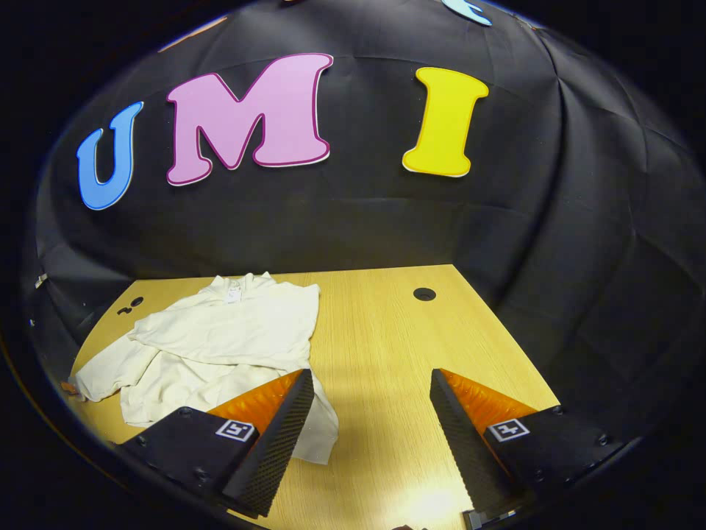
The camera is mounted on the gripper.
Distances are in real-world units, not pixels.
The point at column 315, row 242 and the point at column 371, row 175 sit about 22.3 centimetres from each other.
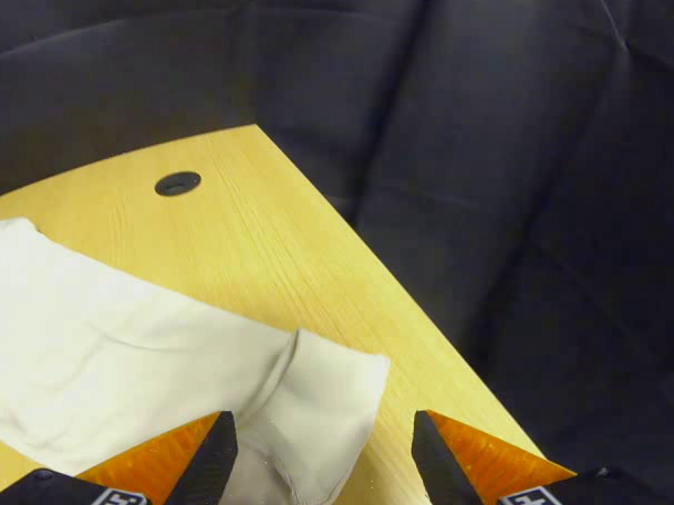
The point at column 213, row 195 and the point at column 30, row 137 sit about 29.1 centimetres from each other.
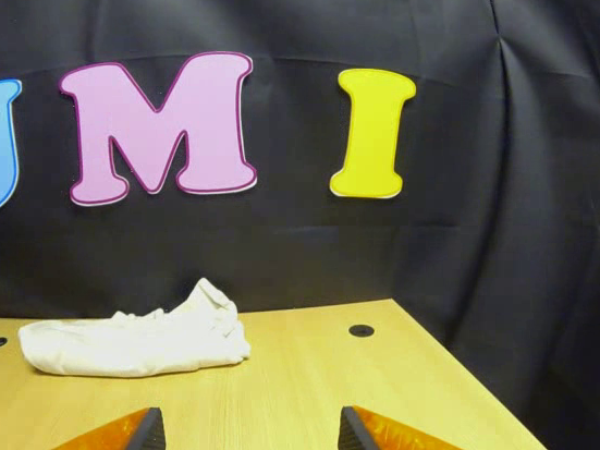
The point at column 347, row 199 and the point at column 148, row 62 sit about 50.8 centimetres from each other.
